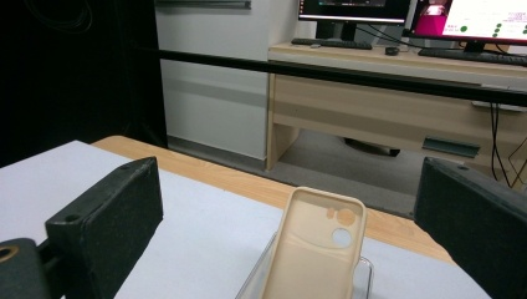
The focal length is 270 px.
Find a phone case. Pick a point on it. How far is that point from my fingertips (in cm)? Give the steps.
Where the fingertips would meet: pixel (284, 169), depth: about 11.2 cm
Phone case: pixel (313, 249), depth: about 26.8 cm
Ahead = object depth - fingertip depth = 26.8 - 11.2 = 15.6 cm
Right of the fingertips: about 4.2 cm
Down from the fingertips: about 9.1 cm
Distance = sqrt(ahead^2 + right^2 + down^2) = sqrt(15.6^2 + 4.2^2 + 9.1^2) = 18.5 cm
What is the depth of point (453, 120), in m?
1.18
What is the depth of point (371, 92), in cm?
127.7
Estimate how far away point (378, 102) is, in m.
1.29
